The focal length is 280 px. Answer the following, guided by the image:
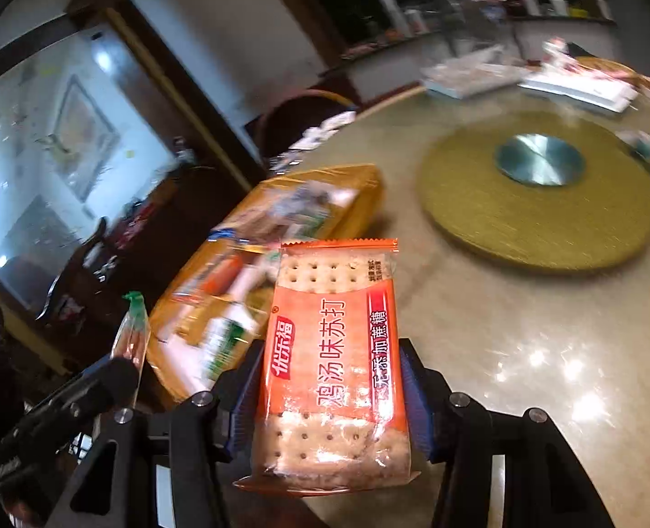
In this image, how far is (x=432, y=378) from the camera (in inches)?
3.42

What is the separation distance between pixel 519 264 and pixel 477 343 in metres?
0.075

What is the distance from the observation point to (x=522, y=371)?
154 millimetres

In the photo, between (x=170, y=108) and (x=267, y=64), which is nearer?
(x=170, y=108)

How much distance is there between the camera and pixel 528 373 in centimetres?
14.9

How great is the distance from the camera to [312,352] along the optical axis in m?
0.109

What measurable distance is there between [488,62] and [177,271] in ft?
4.299

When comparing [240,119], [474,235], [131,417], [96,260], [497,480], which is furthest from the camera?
[240,119]

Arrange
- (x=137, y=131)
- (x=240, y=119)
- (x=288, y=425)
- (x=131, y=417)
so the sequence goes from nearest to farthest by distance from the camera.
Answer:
(x=131, y=417)
(x=288, y=425)
(x=137, y=131)
(x=240, y=119)

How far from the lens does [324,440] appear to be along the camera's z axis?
8.7cm

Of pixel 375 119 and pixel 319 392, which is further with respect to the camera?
pixel 375 119

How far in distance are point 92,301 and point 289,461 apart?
1016 millimetres

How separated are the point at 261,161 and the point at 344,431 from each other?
196.5 cm

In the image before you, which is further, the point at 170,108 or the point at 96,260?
the point at 170,108

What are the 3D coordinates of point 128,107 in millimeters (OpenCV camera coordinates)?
(-1112, -907, 1111)

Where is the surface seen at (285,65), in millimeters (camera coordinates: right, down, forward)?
(-235, -1179, 1347)

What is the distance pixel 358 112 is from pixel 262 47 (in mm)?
1082

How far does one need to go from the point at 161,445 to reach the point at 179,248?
125.9 centimetres

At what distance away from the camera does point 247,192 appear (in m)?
1.644

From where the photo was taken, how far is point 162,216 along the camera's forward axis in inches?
43.10

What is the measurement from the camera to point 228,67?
138.5 cm

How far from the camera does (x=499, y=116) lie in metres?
0.351

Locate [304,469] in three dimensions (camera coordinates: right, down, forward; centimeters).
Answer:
(-0.8, 7.3, 8.0)
